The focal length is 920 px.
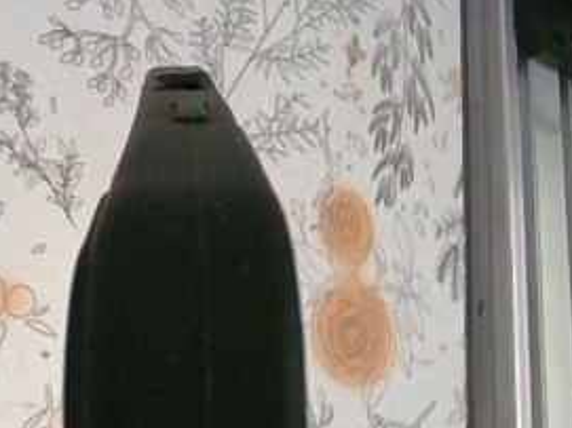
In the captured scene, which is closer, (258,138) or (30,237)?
(30,237)

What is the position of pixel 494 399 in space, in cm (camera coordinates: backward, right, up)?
(-38.5, 8.3, -7.5)

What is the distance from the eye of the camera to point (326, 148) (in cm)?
35.4

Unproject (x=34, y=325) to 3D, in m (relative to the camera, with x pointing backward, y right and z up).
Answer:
(-0.261, -0.074, -0.033)

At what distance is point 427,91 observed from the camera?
0.401 metres

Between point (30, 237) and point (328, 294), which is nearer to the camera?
point (30, 237)

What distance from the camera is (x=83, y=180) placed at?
0.282 metres

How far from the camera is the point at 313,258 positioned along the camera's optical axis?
1.104 ft

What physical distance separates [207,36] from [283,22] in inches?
1.53

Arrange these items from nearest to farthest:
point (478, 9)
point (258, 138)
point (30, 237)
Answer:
point (30, 237)
point (258, 138)
point (478, 9)

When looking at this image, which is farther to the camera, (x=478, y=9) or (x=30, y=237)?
(x=478, y=9)

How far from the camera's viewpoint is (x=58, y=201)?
0.903 feet

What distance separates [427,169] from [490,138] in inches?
1.93

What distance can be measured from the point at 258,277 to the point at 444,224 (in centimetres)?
32.7

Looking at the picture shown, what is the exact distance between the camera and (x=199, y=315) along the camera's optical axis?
6.5 cm

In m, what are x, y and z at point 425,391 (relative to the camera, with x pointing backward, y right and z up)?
(-0.358, 0.051, -0.067)

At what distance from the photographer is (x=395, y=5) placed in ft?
1.314

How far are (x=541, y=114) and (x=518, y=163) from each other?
0.113ft

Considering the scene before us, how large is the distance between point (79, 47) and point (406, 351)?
167 millimetres

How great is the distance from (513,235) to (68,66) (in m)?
0.214

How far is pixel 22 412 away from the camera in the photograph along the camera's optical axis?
25.3 cm

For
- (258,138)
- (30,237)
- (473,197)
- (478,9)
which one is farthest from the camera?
(478,9)

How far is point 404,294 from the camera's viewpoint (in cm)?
36.2
